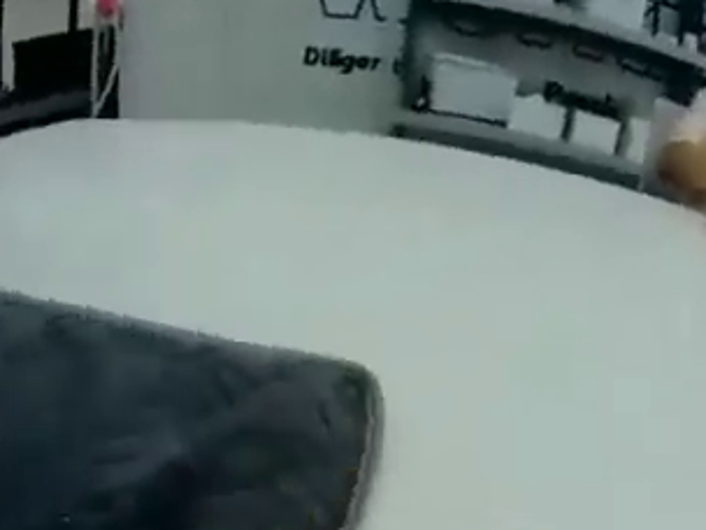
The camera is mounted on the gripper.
**Question:** I'd like the distance from the camera to pixel (x=361, y=528). Measure in cm. Digits only.
**Answer:** 12.9

**Question:** I want the one farther from the camera, pixel (x=335, y=240) or pixel (x=326, y=177).
**Answer:** pixel (x=326, y=177)

**Question:** Which sits closer to the camera, pixel (x=282, y=205) or pixel (x=198, y=317), in this frame?
**Answer:** pixel (x=198, y=317)

**Question:** What depth would a depth sensor at the camera report for pixel (x=586, y=438)? Measure in cm. Digits only.
**Answer:** 20.0

**Question:** If you measured straight from pixel (x=361, y=528) to pixel (x=458, y=359) with a ruler, what would you get? Measure in cm. Digits only.
**Answer:** 11.6

**Question:** How far into the scene is pixel (x=458, y=359), counting from the camera? Measure in cm. Digits only.
**Answer:** 23.0

